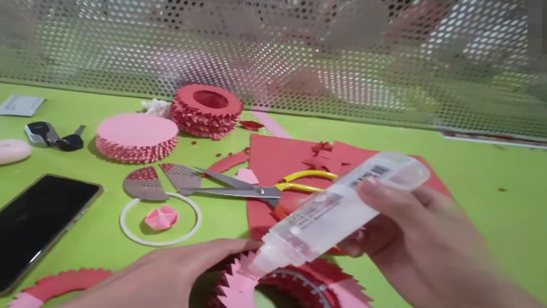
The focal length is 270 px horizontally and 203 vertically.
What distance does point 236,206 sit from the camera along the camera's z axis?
0.315 meters

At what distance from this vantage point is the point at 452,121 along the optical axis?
72.2 cm

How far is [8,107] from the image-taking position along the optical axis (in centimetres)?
35.3

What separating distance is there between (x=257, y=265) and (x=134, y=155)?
0.801 feet

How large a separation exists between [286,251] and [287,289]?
0.298 feet

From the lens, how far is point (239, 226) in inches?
11.48

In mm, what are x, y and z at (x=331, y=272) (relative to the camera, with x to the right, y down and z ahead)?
(45, 123, 211)

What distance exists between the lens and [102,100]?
0.442 meters

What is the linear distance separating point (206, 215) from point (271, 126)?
289 mm

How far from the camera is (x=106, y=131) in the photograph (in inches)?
12.75

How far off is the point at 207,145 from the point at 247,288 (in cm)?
29.8

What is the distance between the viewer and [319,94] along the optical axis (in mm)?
653

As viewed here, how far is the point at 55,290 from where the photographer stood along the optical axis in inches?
6.44

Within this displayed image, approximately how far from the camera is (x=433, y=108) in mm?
751

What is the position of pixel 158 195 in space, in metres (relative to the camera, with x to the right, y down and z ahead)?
(-0.134, 0.062, 0.291)

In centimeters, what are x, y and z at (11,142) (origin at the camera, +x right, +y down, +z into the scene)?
(-32.3, -2.6, 27.4)
